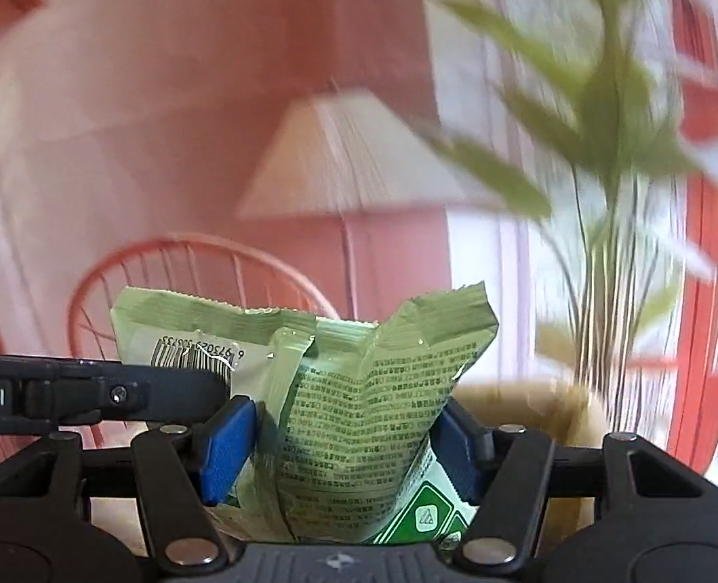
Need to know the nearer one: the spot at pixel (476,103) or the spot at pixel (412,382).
The spot at pixel (412,382).
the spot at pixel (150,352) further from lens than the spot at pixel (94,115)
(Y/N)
N.
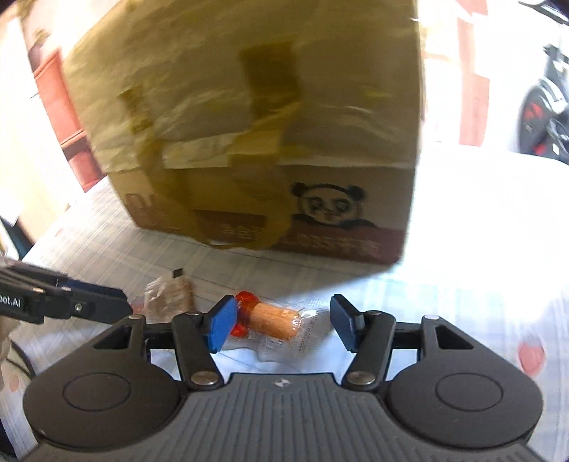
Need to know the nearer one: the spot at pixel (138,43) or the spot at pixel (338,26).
The spot at pixel (338,26).
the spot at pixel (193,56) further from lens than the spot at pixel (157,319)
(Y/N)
N.
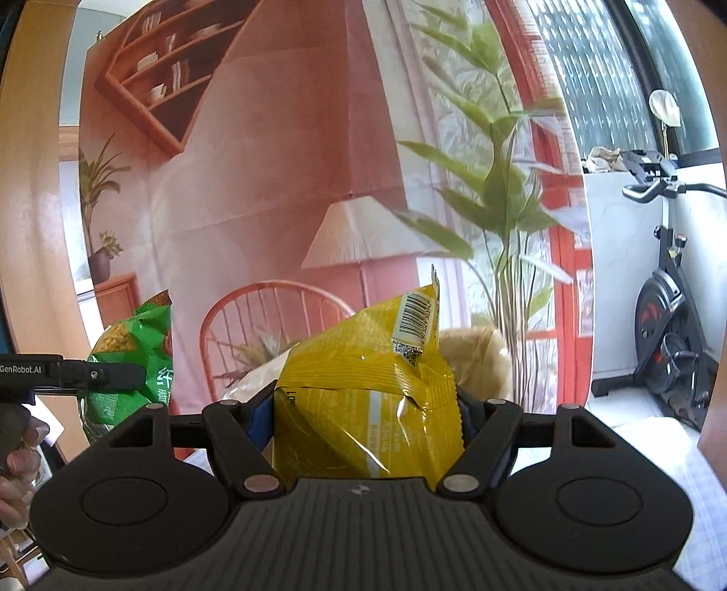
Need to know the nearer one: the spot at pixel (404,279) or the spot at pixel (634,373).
The spot at pixel (404,279).
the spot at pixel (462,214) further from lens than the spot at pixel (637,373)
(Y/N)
N.
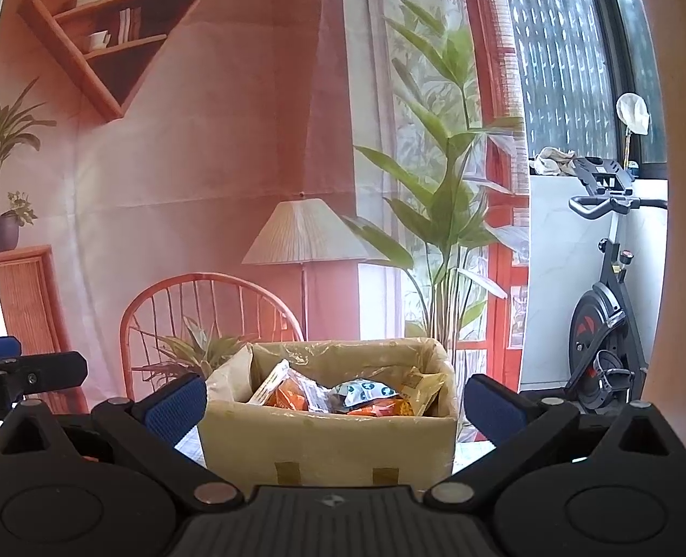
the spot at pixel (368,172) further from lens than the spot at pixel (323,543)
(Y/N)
Y.
